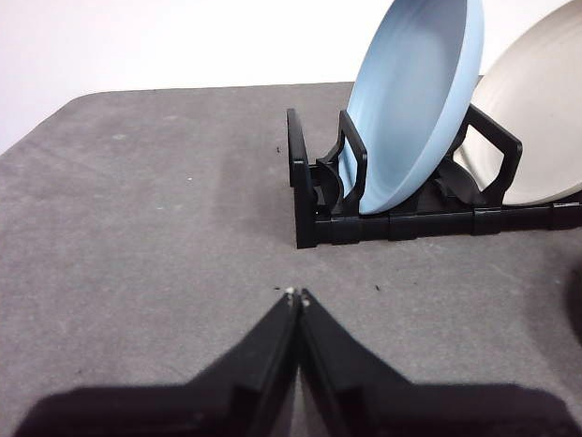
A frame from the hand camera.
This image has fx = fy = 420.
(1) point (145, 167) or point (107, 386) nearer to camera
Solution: point (107, 386)
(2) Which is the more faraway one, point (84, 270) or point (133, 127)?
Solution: point (133, 127)
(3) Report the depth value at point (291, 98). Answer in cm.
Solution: approx. 66.8 cm
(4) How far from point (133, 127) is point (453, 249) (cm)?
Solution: approx. 46.0 cm
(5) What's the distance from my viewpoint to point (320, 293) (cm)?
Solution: approx. 30.7 cm
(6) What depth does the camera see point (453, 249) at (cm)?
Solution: approx. 34.0 cm
